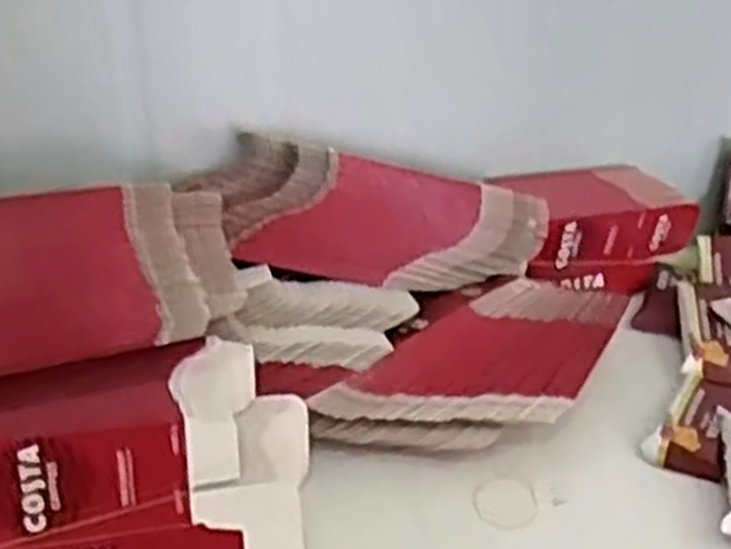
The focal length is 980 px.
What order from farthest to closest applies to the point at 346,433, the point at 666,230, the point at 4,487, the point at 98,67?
the point at 666,230
the point at 98,67
the point at 346,433
the point at 4,487

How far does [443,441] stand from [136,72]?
32.9cm

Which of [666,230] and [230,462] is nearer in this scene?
[230,462]

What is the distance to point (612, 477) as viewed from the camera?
0.62 meters

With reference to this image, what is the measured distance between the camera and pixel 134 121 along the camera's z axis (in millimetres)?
713

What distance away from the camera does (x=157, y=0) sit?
27.06 inches

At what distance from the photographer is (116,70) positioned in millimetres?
695

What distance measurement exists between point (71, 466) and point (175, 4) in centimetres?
33.4

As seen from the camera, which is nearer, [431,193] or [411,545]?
[411,545]

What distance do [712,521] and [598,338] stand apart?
0.581 feet

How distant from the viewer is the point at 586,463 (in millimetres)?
633

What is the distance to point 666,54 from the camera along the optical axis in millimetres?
902

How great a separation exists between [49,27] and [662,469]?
49.2cm

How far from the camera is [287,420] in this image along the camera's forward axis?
0.59 m

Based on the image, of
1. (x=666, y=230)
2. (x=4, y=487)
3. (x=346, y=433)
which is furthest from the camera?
(x=666, y=230)

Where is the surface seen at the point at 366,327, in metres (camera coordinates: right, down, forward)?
(0.001, 0.034, 0.638)

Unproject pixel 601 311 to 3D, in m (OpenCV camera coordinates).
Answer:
(0.178, 0.028, 0.726)

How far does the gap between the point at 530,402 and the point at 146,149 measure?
1.072ft

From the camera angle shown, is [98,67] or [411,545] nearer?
[411,545]

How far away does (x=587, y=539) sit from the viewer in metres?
0.57

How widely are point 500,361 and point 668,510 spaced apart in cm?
14.4

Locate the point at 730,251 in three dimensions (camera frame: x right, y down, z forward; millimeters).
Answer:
(329, -20, 855)

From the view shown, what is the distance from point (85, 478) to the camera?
514 mm
